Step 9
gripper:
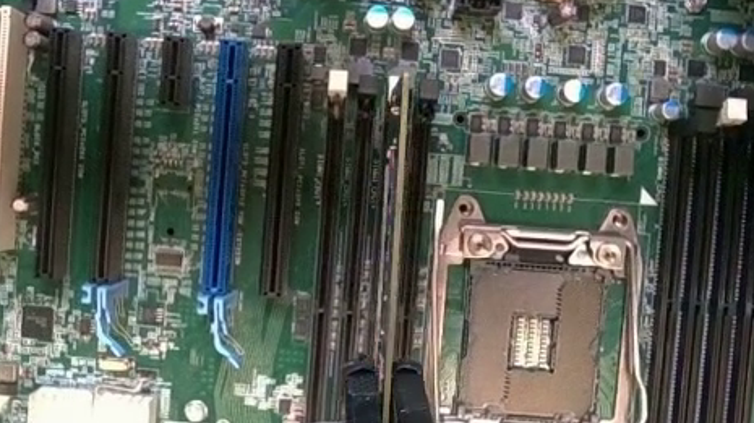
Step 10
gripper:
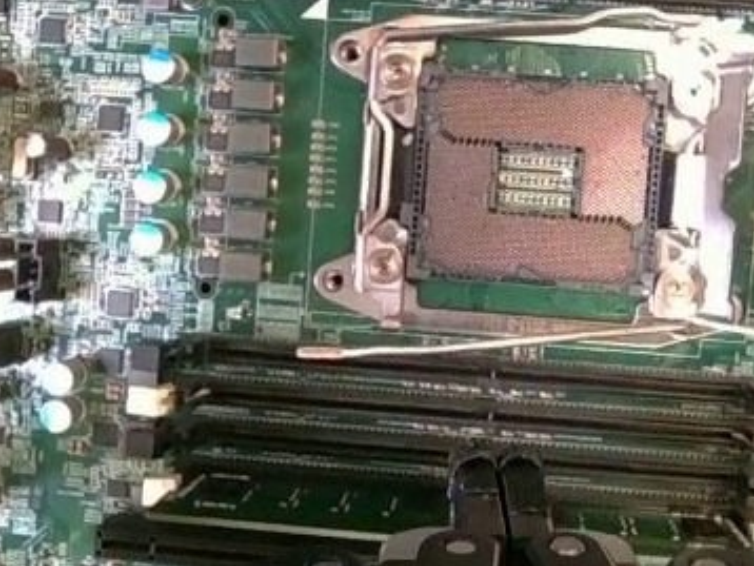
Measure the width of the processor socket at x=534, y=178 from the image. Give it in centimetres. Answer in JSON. {"answer_cm": 5.9}
